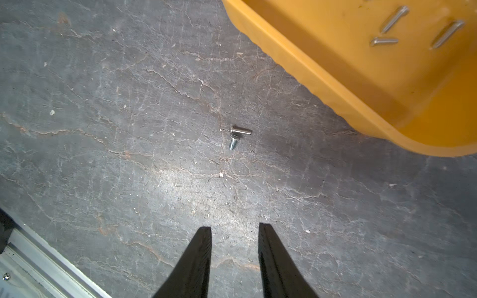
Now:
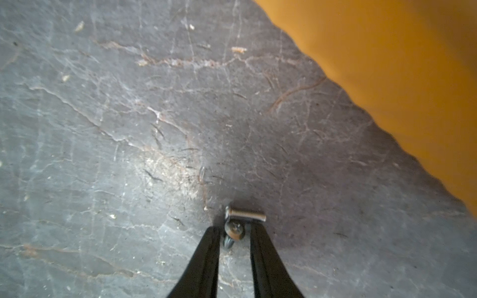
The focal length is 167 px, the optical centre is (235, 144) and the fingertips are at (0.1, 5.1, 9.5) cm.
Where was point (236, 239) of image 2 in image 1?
[235, 146]
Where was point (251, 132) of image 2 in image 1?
[244, 89]
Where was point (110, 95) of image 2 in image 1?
[182, 73]
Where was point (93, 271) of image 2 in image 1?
[158, 168]
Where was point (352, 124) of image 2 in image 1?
[291, 85]
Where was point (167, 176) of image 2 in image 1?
[203, 112]
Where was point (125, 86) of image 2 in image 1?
[189, 69]
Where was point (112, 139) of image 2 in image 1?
[180, 93]
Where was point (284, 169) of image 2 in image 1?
[260, 108]
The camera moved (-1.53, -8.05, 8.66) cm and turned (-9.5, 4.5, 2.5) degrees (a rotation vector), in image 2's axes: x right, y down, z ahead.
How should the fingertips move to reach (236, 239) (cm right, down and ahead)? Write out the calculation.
In image 1: (235, 146)
Lens distortion: small
With the camera's turn undone = (235, 146) rotated by (9.5, -4.5, -2.5) degrees = (221, 118)
Parallax in y = 118 - 239 = -121 px
Pixels from centre = 118 - 144 = -26 px
Depth = (focal length * move down - pixels from centre * move ahead) / parallax = (167 * (-8.05) - (-26) * 8.66) / (-121) = (-1344.35 - (-225.16)) / (-121) = -1119.19 / (-121) = 9.2 cm
Right of the camera: about 0.1 cm
Down from the camera: about 4.9 cm
From the fingertips = (right, down, depth) - fingertips = (0.1, 4.9, 9.2) - (0.1, 5.1, 9.5) = (0.0, -0.2, -0.3) cm
Is that point where the fingertips would close? yes
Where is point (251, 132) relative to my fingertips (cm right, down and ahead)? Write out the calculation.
In image 1: (244, 89)
Lens distortion: small, but non-square pixels can throw off triangulation
Depth by eye: about 8.7 cm
Right of the camera = (x - centre x) * depth / focal length = (251 - 235) * 8.7 / 167 = 0.8 cm
Down from the camera = (y - centre y) * depth / focal length = (132 - 144) * 8.7 / 167 = -0.6 cm
From the fingertips = (right, down, depth) - fingertips = (0.8, -0.6, 8.7) - (0.1, 5.1, 9.5) = (0.7, -5.7, -0.8) cm
Is that point where the fingertips would close? no
